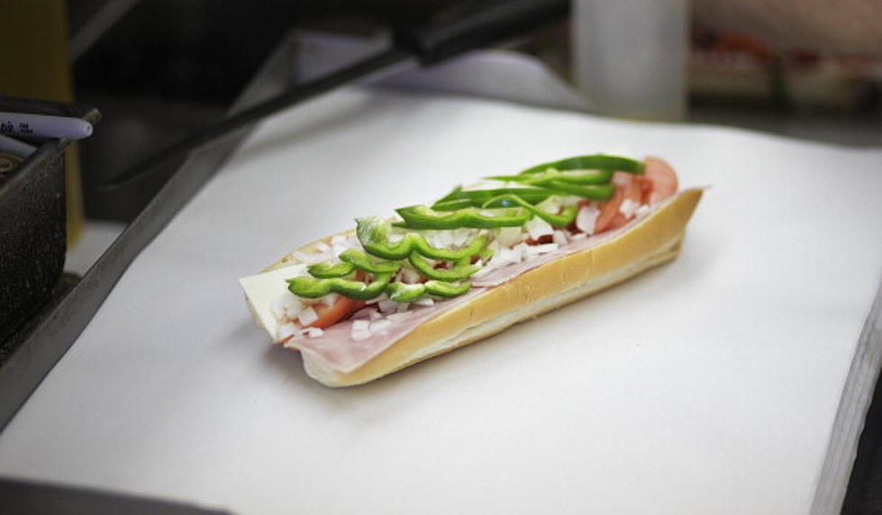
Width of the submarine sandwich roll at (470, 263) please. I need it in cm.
The submarine sandwich roll at (470, 263): about 6.2 cm.
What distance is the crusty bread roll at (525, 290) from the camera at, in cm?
Close to 75.2 cm.
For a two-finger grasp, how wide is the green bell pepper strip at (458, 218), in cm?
Probably around 0.7 cm.
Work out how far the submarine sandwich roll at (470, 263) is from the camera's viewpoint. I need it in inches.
Close to 29.9 in.
